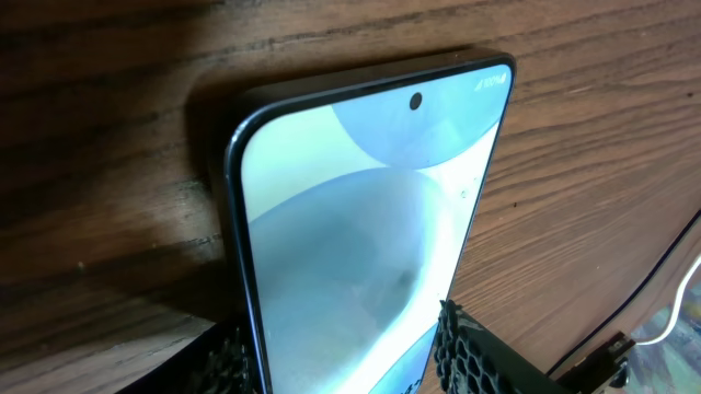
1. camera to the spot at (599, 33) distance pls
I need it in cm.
approximately 10.9 centimetres
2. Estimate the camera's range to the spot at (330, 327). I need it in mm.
approximately 94 millimetres
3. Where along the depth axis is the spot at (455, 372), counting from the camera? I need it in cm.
approximately 8.5 centimetres
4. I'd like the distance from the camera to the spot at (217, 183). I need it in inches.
approximately 2.5 inches
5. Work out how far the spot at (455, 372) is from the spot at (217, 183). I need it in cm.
approximately 6.9 centimetres
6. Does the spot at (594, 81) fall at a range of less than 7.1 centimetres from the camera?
nope
